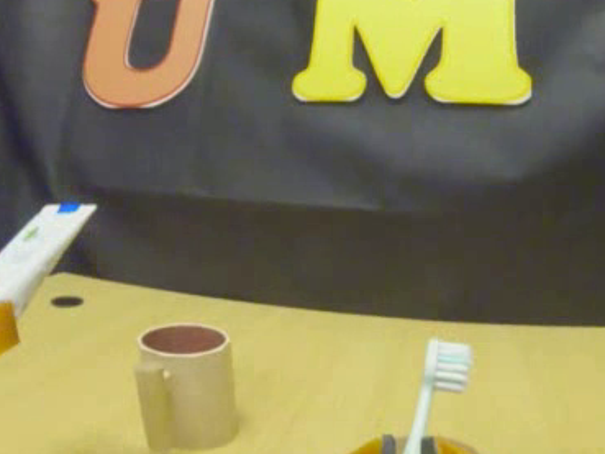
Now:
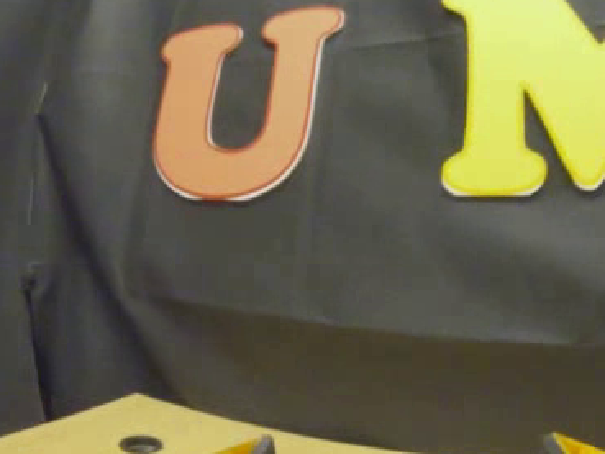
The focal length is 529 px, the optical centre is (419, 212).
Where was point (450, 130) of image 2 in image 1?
[301, 54]
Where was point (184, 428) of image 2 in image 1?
[100, 291]
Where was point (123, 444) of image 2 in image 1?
[54, 302]
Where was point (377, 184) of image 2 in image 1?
[247, 93]
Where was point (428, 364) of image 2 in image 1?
[275, 225]
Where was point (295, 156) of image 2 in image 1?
[190, 74]
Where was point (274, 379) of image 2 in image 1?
[166, 244]
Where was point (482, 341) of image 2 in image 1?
[313, 207]
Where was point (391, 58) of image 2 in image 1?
[264, 2]
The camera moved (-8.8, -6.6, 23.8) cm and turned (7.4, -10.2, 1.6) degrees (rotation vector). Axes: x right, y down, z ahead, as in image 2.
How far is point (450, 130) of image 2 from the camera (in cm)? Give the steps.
In image 1: (301, 54)
Lens distortion: too large to triangulate
Depth by eye: about 61.0 cm
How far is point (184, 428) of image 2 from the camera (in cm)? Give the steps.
In image 1: (100, 291)
Lens distortion: too large to triangulate
Depth by eye: about 61.8 cm
